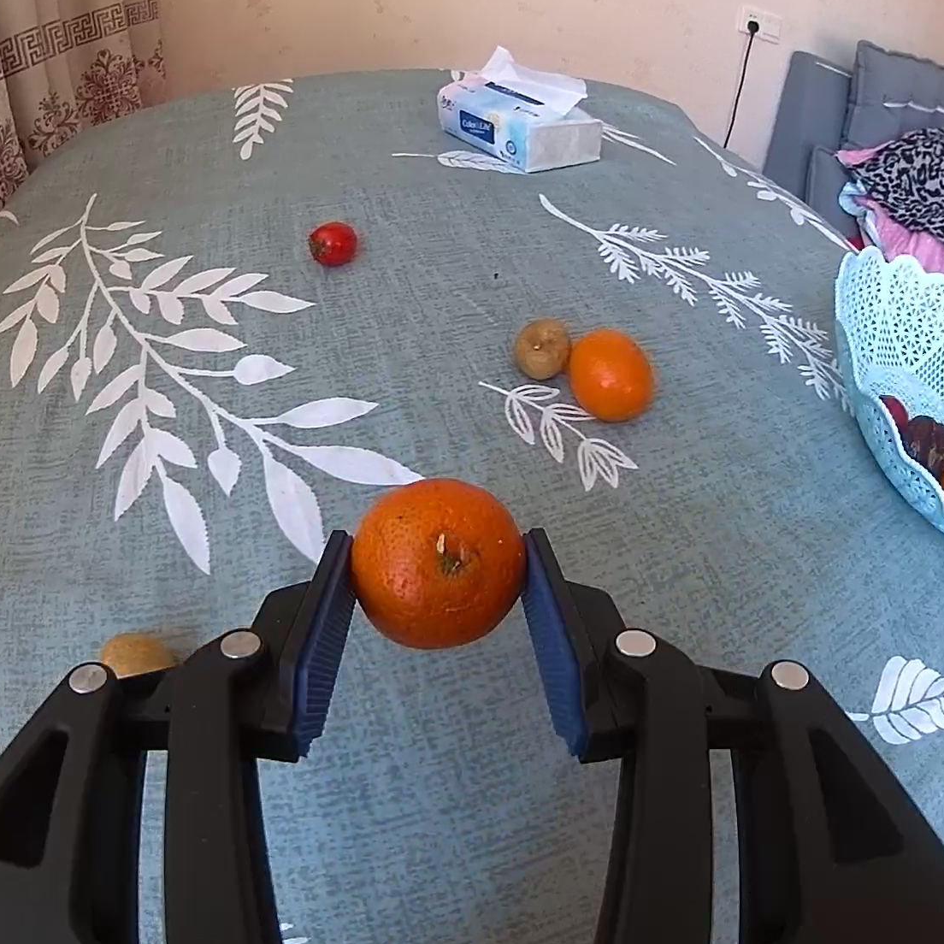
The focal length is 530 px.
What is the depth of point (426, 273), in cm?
29.2
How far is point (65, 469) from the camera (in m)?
0.191
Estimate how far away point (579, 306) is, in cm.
27.9
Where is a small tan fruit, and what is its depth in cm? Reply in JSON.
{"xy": [545, 345], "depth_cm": 22.9}
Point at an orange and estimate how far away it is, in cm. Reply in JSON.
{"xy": [435, 545], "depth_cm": 10.2}
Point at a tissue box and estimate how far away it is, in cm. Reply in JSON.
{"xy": [492, 117], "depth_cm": 37.9}
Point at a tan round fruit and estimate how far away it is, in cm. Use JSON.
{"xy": [132, 653], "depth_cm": 12.8}
